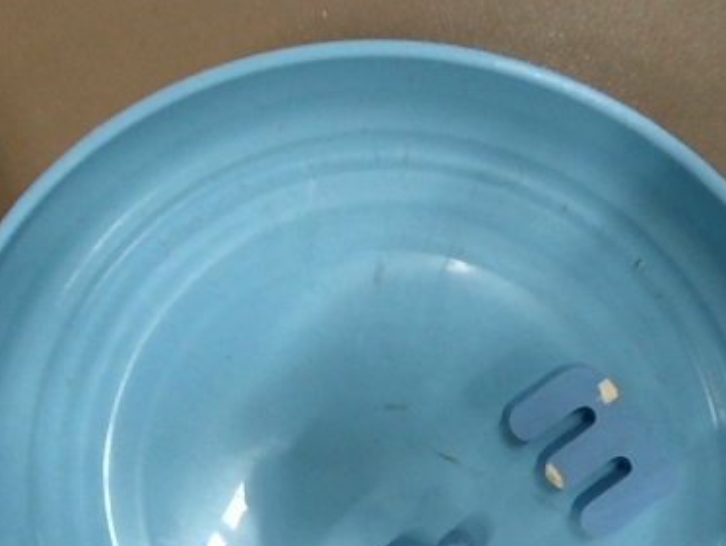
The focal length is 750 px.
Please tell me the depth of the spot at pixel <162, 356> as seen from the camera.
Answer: 179 mm
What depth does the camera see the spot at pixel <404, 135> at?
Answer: 164 mm
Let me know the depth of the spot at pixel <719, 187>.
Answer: 137 mm
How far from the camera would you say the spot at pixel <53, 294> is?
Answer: 171 mm
